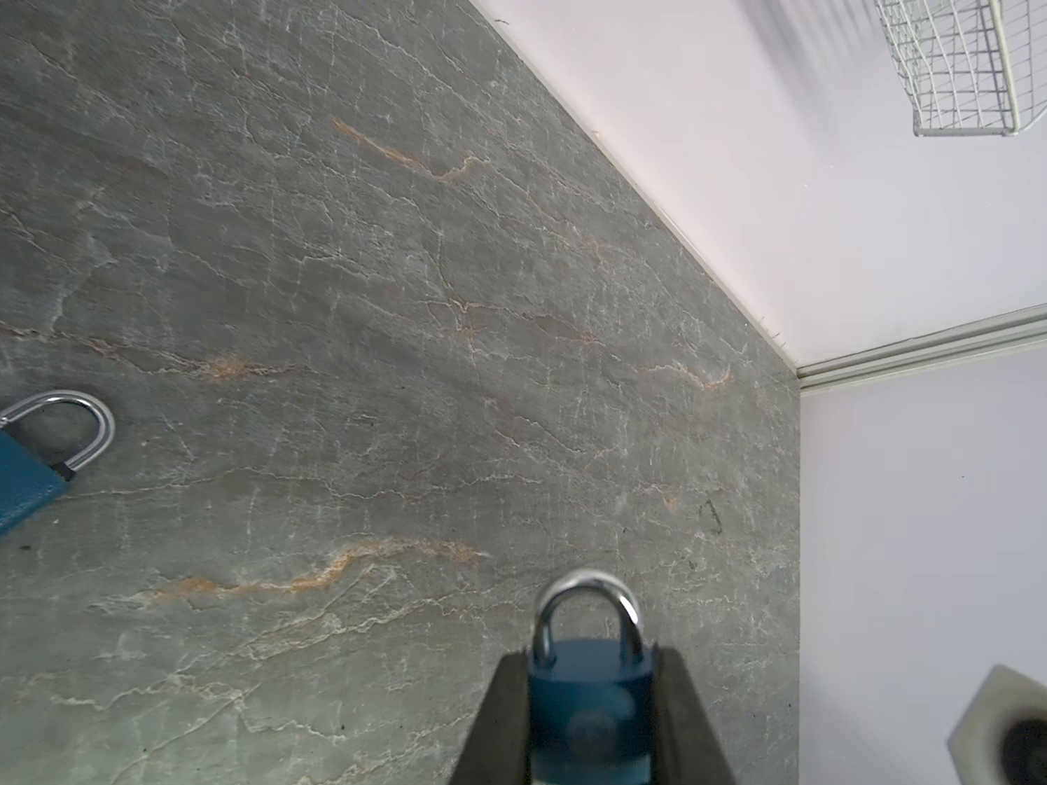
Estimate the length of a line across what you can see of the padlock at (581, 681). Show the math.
Actual size ~ 2.1 cm
Endpoints: (529, 681), (650, 681)
Apparent size = 650 - 529 = 121 px
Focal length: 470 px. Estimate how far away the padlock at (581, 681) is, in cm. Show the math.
Distance from the camera = focal length * actual size / apparent size = 470 * 2.1 / 121 = 8.2 cm
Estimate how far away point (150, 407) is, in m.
0.22
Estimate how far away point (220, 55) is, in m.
0.27
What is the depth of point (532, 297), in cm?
39.8
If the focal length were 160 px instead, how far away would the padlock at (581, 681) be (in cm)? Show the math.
Distance from the camera = focal length * actual size / apparent size = 160 * 2.1 / 121 = 2.8 cm
